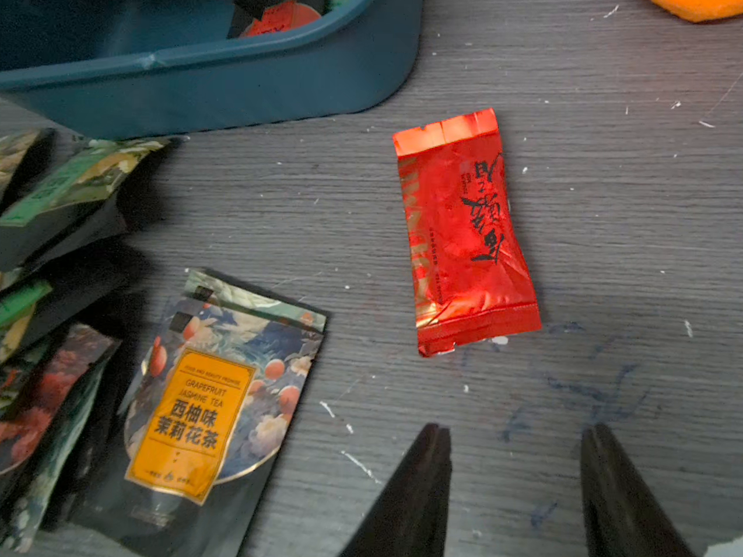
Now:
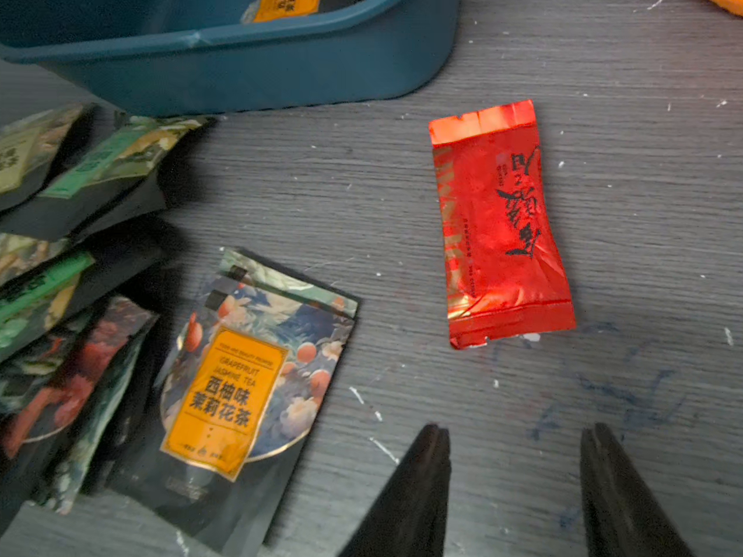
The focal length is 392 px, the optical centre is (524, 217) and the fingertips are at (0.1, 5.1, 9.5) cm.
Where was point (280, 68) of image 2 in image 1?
[240, 86]
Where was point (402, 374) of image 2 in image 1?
[372, 385]
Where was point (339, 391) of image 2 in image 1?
[309, 407]
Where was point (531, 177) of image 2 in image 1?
[494, 183]
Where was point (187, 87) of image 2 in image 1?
[146, 109]
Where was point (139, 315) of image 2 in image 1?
[100, 342]
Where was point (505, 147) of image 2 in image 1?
[469, 155]
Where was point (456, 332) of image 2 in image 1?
[425, 340]
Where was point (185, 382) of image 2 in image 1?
[149, 407]
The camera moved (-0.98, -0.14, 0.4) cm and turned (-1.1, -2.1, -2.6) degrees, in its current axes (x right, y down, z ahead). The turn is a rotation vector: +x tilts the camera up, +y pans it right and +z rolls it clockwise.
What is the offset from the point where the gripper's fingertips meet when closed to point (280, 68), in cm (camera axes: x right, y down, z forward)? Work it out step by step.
Match in image 1: (240, 86)
Lens distortion: small
Without the rotation = (240, 86) rotated by (1.1, 2.1, 2.6) degrees = (266, 69)
Parallax in x = 266 - 280 = -14 px
Pixels from centre = 266 - 524 = -258 px
Depth = (focal length * move right - pixels from centre * move ahead) / parallax = (392 * (-0.98) - (-258) * 0.4) / (-14) = (-384.16 - (-103.2)) / (-14) = -280.96 / (-14) = 20.1 cm
Right of the camera ≈ -12.5 cm
Down from the camera ≈ -7.1 cm
Offset = (right, down, depth) - fingertips = (-12.5, -7.1, 20.1) - (0.1, 5.1, 9.5) = (-12.6, -12.2, 10.6) cm
If I closed now, would that point be between the fingertips? no
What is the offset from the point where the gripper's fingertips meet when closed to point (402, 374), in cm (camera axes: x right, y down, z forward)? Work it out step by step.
Match in image 1: (372, 385)
Lens distortion: small
Without the rotation = (372, 385) rotated by (1.1, 2.1, 2.6) degrees = (382, 367)
Parallax in x = 382 - 402 = -20 px
Pixels from centre = 382 - 524 = -142 px
Depth = (focal length * move right - pixels from centre * move ahead) / parallax = (392 * (-0.98) - (-142) * 0.4) / (-20) = (-384.16 - (-56.8)) / (-20) = -327.36 / (-20) = 16.4 cm
Right of the camera ≈ -5.1 cm
Down from the camera ≈ 6.1 cm
Offset = (right, down, depth) - fingertips = (-5.1, 6.1, 16.4) - (0.1, 5.1, 9.5) = (-5.2, 1.0, 6.9) cm
If I closed now, would that point be between the fingertips? no
